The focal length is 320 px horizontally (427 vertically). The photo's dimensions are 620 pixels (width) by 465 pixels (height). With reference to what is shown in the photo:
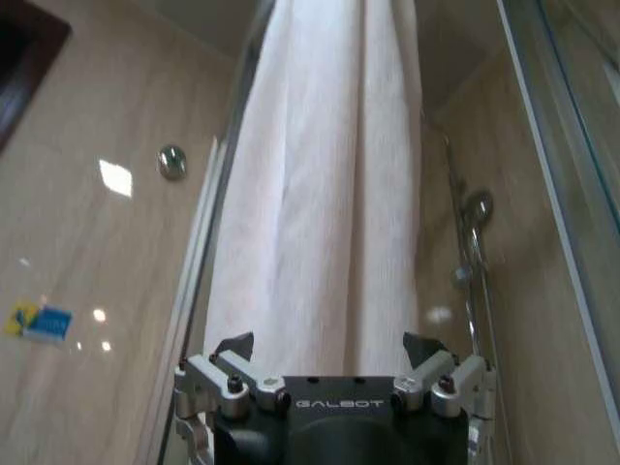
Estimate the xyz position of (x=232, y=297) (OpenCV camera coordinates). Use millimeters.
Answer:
(-97, 56, 378)

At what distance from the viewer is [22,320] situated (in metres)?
0.775

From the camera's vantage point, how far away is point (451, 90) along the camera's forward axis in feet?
4.211

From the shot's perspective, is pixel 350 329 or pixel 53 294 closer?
pixel 350 329

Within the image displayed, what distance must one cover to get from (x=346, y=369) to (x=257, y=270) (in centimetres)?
16.7

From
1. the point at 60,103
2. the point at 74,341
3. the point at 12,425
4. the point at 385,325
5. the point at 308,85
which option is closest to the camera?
the point at 385,325

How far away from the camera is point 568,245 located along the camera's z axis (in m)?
0.401

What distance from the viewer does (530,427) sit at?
804mm

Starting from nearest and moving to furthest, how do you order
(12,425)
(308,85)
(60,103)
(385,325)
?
(385,325) < (308,85) < (12,425) < (60,103)

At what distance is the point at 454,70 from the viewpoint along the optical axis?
1.225 m

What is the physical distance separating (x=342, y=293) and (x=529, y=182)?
0.941m

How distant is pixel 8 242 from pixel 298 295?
94.5 cm

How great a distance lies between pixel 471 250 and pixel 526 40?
600 mm

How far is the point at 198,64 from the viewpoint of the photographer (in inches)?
49.66

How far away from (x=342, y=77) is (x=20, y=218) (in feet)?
3.119

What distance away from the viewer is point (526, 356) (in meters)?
0.848

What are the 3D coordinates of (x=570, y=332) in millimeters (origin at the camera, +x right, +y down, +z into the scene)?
(631, 182, 771)

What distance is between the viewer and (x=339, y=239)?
0.289 meters

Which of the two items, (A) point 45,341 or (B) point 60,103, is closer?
(A) point 45,341

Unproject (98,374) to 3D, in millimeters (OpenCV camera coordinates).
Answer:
(-560, 272, 808)

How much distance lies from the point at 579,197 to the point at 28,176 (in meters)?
1.243

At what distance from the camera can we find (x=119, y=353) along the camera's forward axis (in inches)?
33.26
